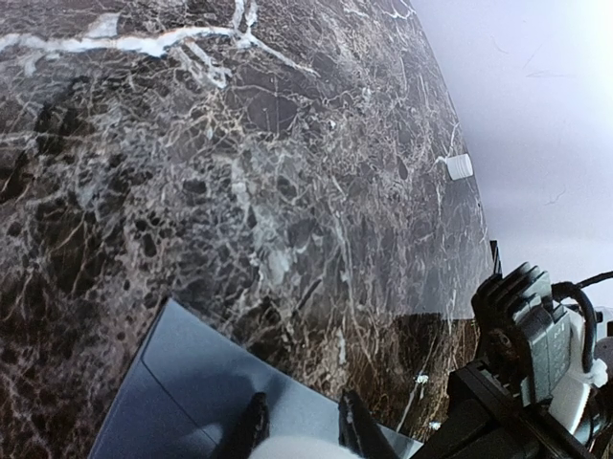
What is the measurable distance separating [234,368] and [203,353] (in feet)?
0.040

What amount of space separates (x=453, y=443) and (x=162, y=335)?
13.3cm

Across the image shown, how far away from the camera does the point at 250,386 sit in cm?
9.5

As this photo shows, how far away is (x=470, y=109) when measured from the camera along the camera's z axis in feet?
1.500

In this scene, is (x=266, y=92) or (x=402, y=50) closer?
(x=266, y=92)

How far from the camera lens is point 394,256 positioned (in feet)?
0.595

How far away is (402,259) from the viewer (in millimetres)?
190

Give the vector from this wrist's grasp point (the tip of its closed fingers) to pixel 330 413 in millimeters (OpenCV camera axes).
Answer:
(11, 22, 29)

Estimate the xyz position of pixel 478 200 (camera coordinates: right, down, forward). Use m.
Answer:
(0.262, -0.044, 0.428)

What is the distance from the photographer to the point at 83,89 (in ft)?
0.221

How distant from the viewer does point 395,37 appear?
0.875 ft

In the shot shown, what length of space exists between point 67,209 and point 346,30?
0.196 meters

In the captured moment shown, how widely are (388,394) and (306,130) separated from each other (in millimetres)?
142

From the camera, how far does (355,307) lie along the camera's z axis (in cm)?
14.5

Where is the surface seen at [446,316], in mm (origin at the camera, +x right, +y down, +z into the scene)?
(122, 71, 246)

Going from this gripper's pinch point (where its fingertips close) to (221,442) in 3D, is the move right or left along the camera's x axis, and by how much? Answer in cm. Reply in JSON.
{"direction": "left", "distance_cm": 2.5}

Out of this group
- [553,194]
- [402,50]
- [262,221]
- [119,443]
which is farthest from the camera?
[553,194]

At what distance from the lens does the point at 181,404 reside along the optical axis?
77 millimetres

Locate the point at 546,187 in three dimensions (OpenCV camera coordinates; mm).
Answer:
(415, -72, 438)

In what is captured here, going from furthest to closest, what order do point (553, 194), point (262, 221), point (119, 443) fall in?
point (553, 194) > point (262, 221) > point (119, 443)

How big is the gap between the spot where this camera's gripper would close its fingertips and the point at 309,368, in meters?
0.024

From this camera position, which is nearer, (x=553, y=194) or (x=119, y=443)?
(x=119, y=443)

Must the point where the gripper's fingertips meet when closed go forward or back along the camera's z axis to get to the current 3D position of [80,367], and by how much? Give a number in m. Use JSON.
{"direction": "back", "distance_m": 0.033}

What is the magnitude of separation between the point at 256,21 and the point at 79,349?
136 millimetres

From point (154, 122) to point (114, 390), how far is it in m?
0.072

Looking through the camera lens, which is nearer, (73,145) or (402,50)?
(73,145)

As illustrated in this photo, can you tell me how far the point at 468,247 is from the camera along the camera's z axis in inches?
13.27
